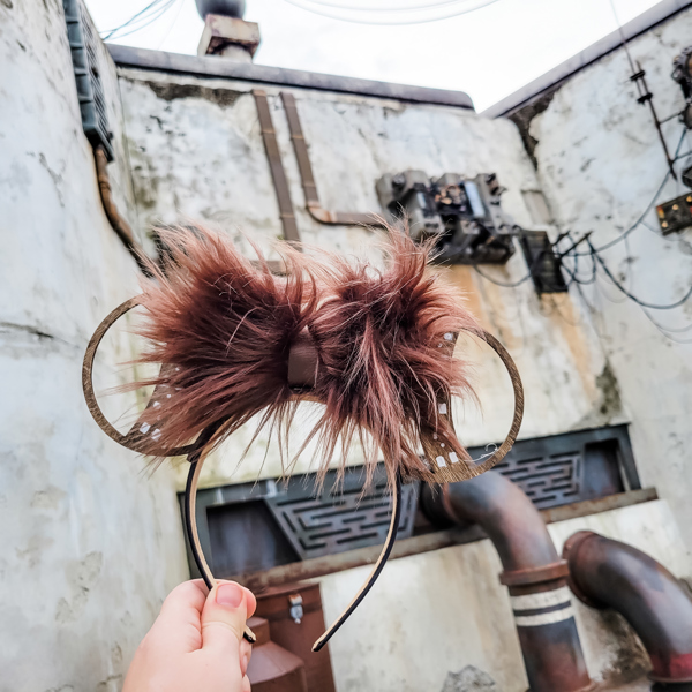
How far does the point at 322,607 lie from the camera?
1611 millimetres

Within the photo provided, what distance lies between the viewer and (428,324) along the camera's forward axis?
2.22 ft

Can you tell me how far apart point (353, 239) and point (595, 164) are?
55.9 inches

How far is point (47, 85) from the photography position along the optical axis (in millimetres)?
1252

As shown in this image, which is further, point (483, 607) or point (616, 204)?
point (616, 204)

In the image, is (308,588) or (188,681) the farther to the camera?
(308,588)

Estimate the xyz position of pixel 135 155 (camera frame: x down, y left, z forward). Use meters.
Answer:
(-0.81, 0.89, 2.24)

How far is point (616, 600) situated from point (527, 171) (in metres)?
2.26

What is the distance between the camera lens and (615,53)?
281 cm

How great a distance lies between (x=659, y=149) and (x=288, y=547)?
8.32ft

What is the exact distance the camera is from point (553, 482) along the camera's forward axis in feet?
7.96

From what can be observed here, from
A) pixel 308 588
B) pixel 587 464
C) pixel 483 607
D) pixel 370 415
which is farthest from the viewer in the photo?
pixel 587 464

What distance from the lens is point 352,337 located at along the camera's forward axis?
0.65m

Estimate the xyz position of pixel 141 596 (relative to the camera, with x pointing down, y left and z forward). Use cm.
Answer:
(57, 46, 120)

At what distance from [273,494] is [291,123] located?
1745 mm

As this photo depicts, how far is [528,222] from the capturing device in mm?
2957

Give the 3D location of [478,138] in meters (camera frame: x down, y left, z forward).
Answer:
(-1.18, -0.75, 3.01)

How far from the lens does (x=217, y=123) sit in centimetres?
244

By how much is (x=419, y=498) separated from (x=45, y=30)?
196cm

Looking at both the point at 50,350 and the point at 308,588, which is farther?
the point at 308,588

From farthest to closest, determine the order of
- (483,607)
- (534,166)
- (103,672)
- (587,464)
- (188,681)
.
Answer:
(534,166)
(587,464)
(483,607)
(103,672)
(188,681)

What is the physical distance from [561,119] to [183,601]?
321 cm

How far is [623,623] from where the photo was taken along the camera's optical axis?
7.25 ft
